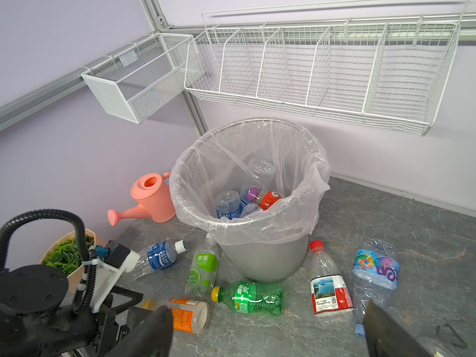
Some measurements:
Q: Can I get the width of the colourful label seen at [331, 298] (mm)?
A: It's about 76mm across.
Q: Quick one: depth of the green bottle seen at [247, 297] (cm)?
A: That's 47.5cm.
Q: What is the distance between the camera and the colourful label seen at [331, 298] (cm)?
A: The camera is 47.0cm from the colourful label seen at [331, 298].
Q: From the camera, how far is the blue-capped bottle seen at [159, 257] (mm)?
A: The depth is 575mm.
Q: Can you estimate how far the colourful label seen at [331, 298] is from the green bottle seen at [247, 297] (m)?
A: I'd say 0.177m.
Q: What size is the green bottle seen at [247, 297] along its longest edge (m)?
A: About 0.160m.
